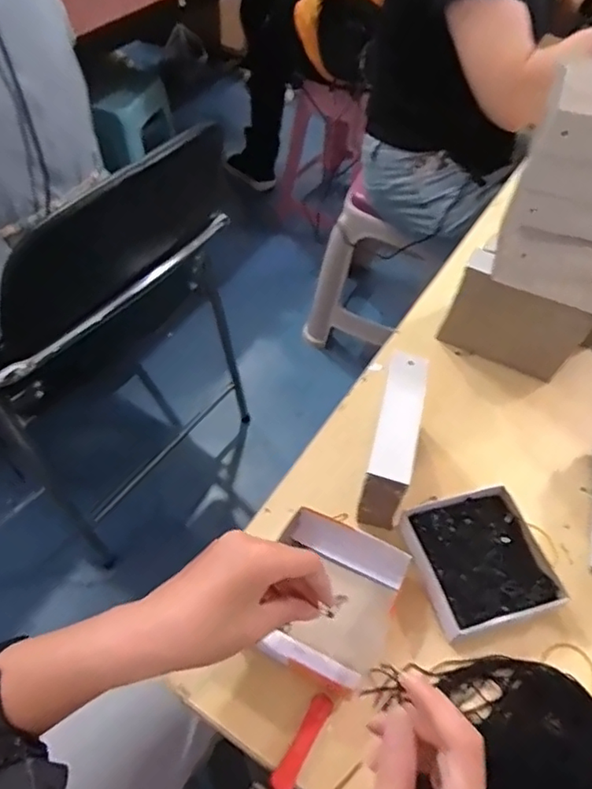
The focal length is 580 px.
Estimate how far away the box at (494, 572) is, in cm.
47.1
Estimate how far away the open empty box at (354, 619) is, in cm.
44.4
